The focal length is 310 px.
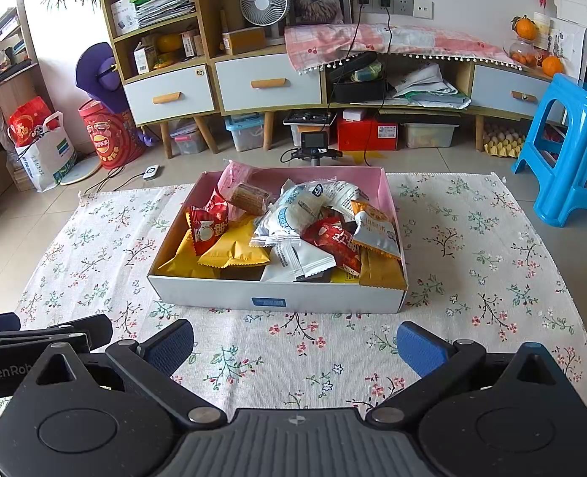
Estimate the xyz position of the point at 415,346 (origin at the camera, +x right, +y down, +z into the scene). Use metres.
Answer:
(0.047, 0.041, 0.108)

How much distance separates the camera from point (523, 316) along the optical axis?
0.845ft

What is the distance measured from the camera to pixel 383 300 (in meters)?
0.272

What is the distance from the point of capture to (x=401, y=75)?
990 mm

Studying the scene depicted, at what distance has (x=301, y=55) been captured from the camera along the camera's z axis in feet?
2.992

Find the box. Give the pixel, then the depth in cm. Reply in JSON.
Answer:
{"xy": [280, 294], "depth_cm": 27.8}

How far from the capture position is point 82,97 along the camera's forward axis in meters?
1.264

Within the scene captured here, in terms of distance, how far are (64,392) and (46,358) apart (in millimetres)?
24

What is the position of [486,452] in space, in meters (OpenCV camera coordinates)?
(0.034, 0.037, 0.037)

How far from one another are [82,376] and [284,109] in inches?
44.25

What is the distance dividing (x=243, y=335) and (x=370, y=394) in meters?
0.130

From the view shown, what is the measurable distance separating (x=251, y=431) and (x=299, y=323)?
0.243 metres

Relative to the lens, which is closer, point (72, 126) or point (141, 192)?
point (141, 192)

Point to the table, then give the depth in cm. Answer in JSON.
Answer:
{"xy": [487, 288], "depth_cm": 29.1}

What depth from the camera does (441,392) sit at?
0.061m

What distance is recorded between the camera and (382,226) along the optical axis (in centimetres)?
29.3

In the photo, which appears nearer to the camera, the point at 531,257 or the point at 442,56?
the point at 531,257

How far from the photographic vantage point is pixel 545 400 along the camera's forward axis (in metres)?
0.046

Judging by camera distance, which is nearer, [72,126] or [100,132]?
[100,132]
